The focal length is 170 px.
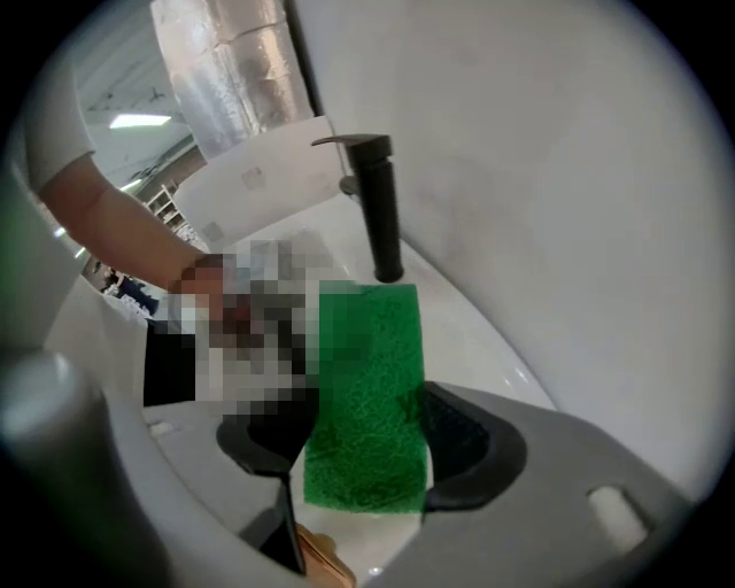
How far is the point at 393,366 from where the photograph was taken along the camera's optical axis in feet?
0.302

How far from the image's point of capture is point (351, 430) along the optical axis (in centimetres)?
8.1

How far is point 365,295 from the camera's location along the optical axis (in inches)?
4.21

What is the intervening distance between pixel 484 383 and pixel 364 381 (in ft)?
0.451

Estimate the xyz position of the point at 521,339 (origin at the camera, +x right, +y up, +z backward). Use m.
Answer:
(0.162, -0.048, -0.144)

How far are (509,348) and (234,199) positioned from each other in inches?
27.00

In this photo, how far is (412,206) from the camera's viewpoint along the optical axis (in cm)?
24.5

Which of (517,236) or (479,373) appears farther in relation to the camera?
(479,373)

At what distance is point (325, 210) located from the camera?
429mm

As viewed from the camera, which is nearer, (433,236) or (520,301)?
(520,301)

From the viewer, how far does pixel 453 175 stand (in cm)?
15.3

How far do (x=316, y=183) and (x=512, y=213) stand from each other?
522mm

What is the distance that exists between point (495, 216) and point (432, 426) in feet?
0.567

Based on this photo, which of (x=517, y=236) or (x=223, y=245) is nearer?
(x=517, y=236)

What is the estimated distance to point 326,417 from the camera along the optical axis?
0.275 feet

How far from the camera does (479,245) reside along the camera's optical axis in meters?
0.163

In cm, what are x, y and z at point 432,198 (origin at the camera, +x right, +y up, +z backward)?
(8.2, 12.3, -19.9)

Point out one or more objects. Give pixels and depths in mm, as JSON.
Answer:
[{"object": "sponge", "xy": [364, 403], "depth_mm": 87}]
